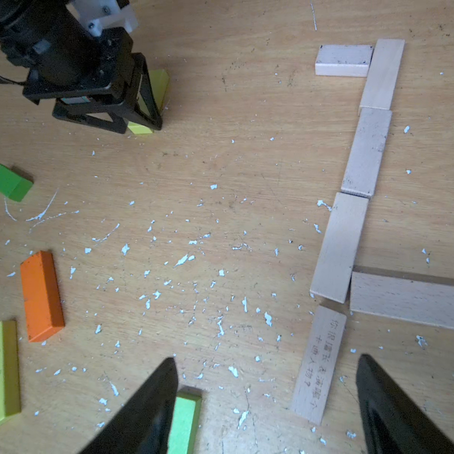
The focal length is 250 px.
* **the single plank span (mm):** 60
* **the single plank depth (mm):** 288
